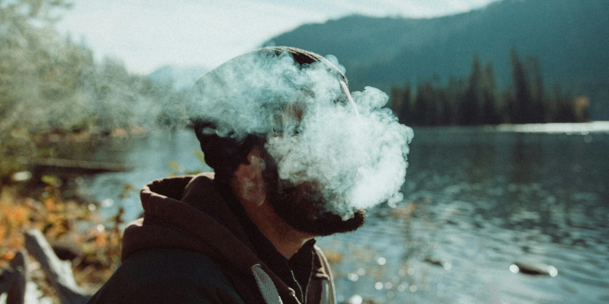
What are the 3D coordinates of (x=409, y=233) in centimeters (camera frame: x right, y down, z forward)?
(384, 300, 1608)

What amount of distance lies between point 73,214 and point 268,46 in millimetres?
5195

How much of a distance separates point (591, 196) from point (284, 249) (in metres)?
30.5

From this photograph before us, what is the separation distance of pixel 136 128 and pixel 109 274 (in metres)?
3.65

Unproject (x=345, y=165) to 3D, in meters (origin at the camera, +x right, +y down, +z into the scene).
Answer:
(0.20, 0.07, 2.19)

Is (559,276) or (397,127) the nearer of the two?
(397,127)

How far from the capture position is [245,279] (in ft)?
5.39

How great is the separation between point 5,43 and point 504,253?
1701 centimetres

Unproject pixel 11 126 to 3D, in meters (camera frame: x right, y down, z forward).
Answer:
(-9.26, -0.79, 13.88)

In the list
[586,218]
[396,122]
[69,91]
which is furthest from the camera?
[586,218]

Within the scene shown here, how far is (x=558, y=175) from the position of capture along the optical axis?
118 ft

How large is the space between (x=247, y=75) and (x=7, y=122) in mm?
14453

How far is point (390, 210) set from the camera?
22.9m

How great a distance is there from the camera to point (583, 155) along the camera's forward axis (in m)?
50.0

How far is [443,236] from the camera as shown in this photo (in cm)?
1806

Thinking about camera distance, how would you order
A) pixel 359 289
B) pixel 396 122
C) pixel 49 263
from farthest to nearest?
pixel 359 289 → pixel 49 263 → pixel 396 122

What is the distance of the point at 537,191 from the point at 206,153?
3178 centimetres

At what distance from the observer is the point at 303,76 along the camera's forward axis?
6.57 ft

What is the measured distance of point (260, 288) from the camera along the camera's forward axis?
162 centimetres

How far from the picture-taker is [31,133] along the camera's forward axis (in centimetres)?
1584

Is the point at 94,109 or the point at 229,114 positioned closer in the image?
the point at 229,114

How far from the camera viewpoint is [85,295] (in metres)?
3.71

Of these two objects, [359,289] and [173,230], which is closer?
[173,230]
